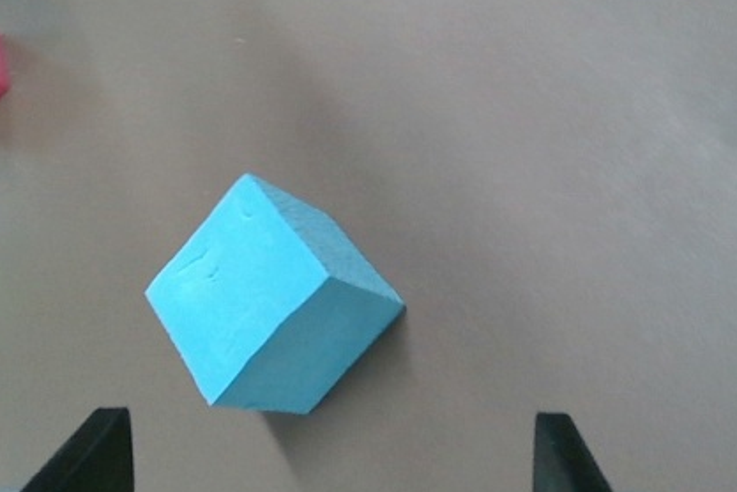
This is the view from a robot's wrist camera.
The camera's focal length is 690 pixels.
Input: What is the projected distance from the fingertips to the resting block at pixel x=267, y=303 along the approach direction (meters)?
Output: roughly 0.071 m
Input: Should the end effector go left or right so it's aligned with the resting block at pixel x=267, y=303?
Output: left
